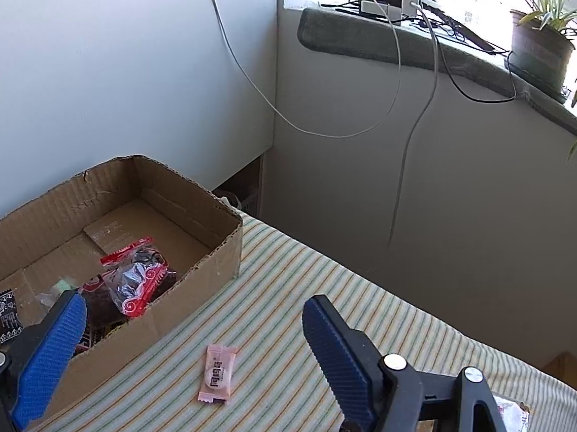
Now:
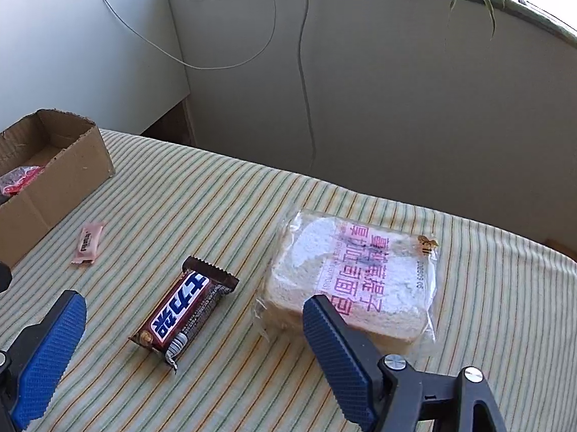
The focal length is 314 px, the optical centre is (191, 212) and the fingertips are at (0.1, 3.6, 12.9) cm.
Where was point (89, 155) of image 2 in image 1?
[226, 260]
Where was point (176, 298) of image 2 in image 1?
out of view
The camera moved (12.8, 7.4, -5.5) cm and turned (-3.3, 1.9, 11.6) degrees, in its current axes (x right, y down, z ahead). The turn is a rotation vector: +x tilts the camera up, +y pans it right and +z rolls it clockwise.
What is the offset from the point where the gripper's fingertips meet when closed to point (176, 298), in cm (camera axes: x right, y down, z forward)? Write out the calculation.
In image 1: out of view, so can't triangulate
Depth by eye ≈ 19.7 cm
Right of the camera = (x - centre x) · depth / focal length = (176 - 191) · 19.7 / 314 = -0.9 cm
Down from the camera = (y - centre y) · depth / focal length = (298 - 212) · 19.7 / 314 = 5.4 cm
From the fingertips = (right, down, depth) - fingertips = (-0.9, 5.4, 19.7) - (0.1, 3.6, 12.9) = (-1.0, 1.8, 6.8) cm
Between the fingers? no
